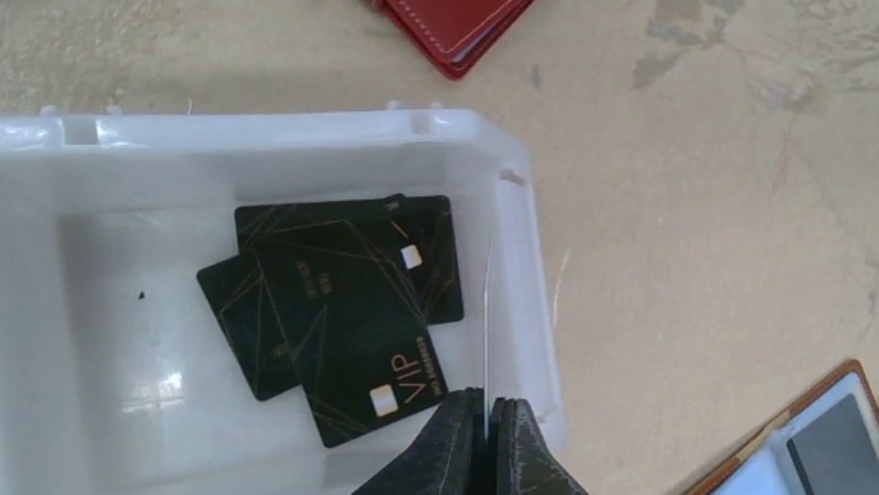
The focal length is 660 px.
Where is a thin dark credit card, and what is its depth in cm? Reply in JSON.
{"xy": [361, 349], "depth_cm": 25.8}
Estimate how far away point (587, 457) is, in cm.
30.4
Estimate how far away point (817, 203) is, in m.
0.365
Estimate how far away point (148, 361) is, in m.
0.232
